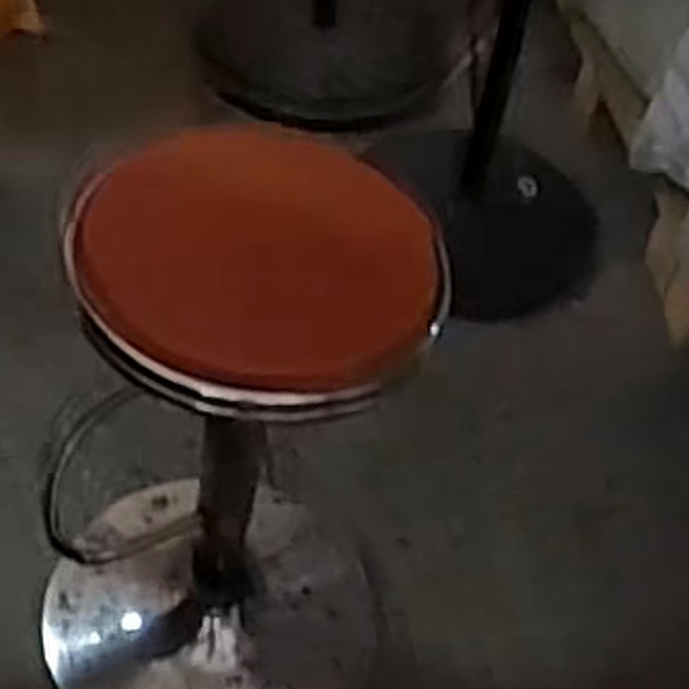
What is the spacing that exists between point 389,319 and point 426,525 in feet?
1.860

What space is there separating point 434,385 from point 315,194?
1.890ft

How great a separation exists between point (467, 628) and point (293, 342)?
545 millimetres

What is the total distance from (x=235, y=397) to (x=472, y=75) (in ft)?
4.662

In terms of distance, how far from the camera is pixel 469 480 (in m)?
1.635

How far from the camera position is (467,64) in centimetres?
226.9

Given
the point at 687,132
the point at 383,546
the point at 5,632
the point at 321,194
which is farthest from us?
the point at 687,132

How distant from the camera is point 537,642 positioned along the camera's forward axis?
1488mm

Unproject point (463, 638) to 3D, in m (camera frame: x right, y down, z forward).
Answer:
(0.142, 0.351, 1.508)

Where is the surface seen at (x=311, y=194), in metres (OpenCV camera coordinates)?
(-0.030, -0.136, 1.135)

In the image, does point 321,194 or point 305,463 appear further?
point 305,463

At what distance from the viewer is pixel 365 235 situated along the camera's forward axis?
3.585 ft

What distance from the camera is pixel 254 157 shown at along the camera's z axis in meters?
1.174

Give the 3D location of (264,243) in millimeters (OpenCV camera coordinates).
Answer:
(-75, -95, 1172)

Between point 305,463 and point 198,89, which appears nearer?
point 305,463

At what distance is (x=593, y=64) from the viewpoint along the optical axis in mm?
2158

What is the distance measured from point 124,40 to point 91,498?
968mm

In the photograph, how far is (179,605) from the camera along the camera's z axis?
1341 millimetres

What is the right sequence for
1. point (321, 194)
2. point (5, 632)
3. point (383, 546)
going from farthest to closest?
point (383, 546) > point (5, 632) > point (321, 194)

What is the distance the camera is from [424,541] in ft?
5.146

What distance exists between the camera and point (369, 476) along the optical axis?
1.586 metres

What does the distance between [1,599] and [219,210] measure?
52.4cm

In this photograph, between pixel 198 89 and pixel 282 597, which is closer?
pixel 282 597
